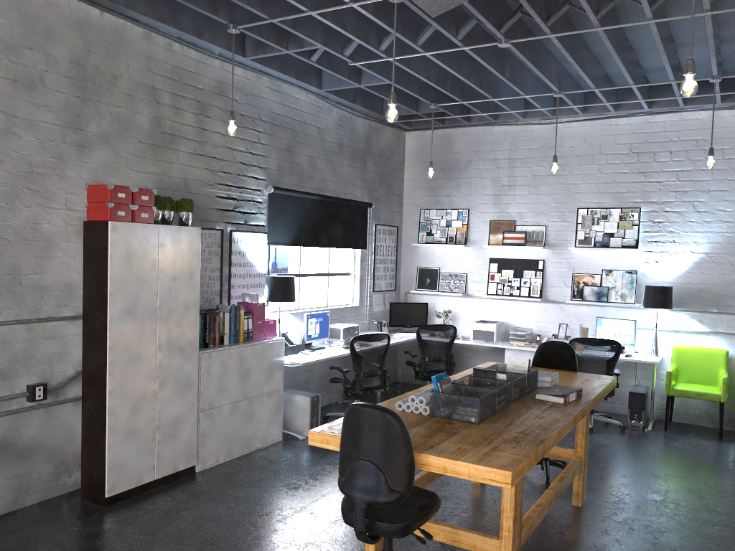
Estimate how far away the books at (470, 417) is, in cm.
379.9
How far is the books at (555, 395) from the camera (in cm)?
438.9
